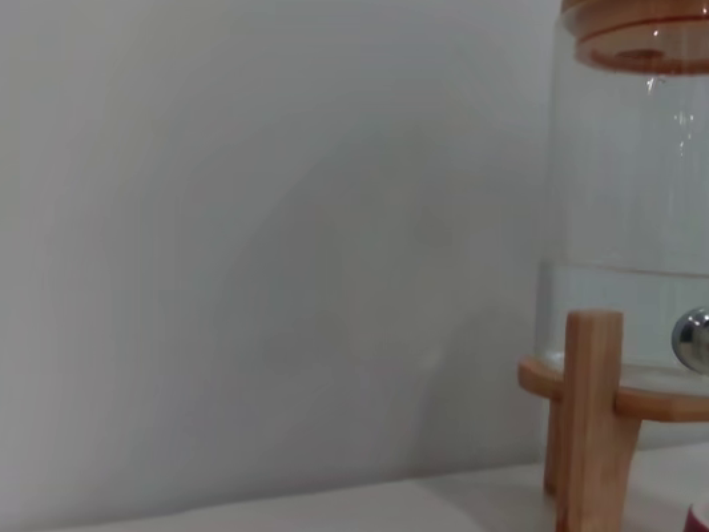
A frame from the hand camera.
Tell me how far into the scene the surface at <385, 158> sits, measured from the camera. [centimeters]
54.9
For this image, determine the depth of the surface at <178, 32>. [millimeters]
479
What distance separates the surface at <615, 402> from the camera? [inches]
15.7
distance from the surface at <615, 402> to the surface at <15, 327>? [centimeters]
31.8
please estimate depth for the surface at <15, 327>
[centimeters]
44.6
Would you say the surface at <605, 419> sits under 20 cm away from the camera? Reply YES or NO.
NO
